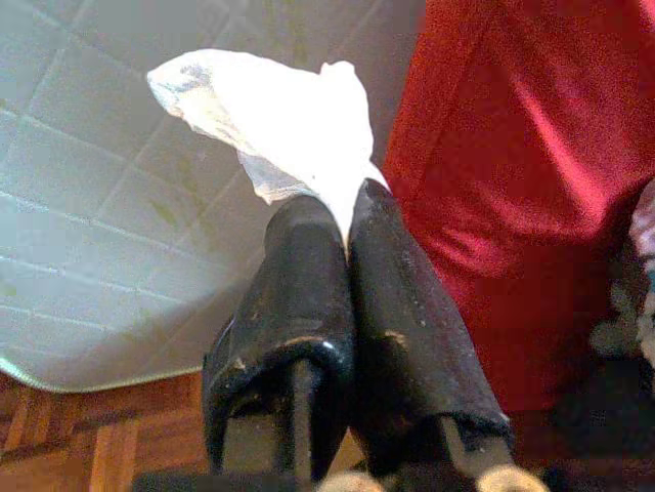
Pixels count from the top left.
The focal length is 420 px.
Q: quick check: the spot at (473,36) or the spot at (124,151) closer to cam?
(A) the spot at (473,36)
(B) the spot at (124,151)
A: (A)
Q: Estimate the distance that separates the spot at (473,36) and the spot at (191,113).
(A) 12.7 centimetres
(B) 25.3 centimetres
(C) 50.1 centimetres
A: (B)
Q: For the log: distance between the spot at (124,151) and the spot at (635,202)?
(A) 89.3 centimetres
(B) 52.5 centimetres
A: (B)
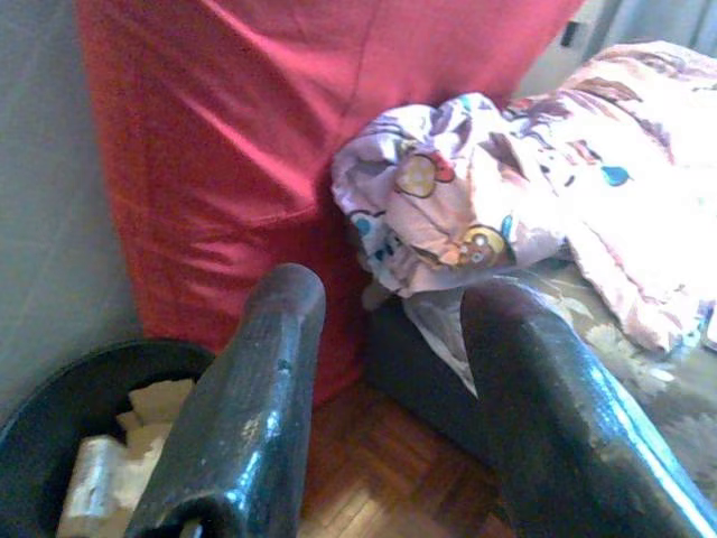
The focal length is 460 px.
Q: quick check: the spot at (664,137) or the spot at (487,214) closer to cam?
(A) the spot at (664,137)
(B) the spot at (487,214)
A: (B)
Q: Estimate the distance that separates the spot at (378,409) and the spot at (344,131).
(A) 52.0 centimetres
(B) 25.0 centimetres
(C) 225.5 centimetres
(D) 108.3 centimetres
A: (A)
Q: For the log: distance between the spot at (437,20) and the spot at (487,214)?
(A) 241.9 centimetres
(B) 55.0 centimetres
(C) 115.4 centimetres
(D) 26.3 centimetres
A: (D)
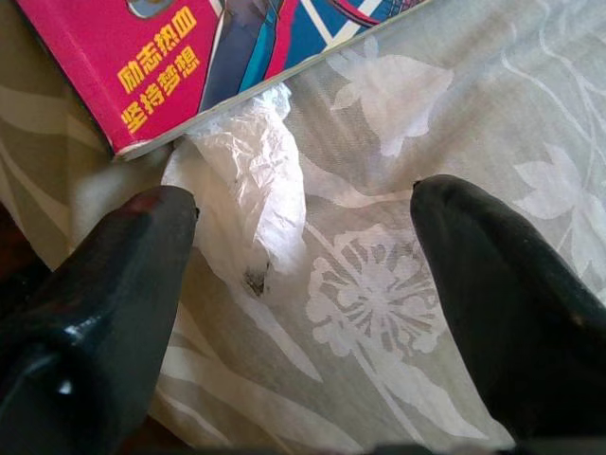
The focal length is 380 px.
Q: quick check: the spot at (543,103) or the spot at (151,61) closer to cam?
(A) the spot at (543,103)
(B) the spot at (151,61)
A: (B)
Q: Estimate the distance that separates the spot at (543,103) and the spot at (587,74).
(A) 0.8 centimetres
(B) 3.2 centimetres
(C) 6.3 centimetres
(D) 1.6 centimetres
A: (B)
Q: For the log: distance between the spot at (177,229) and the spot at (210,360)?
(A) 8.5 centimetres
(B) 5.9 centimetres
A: (A)
